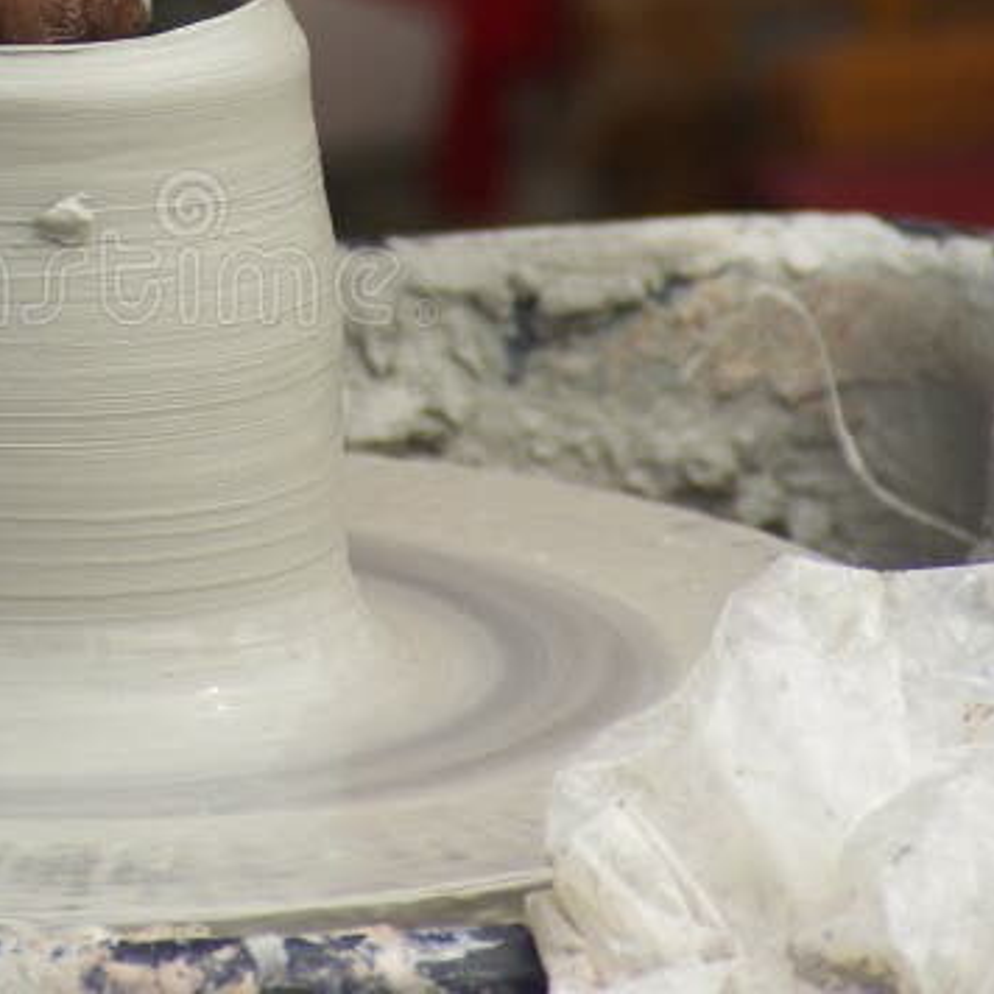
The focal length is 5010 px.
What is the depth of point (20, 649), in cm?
106.1
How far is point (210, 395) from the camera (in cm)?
105.7
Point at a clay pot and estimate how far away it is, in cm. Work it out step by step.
Pixel: (48, 392)
Edge pixels: (6, 48), (107, 777)
Apparent size = sqrt((107 - 6)^2 + (777 - 48)^2) = 736 px
True size: about 15.5 cm
Distance = focal length * true size / apparent size = 5010 * 15.5 / 736 = 105.5 cm
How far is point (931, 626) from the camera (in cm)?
100.9
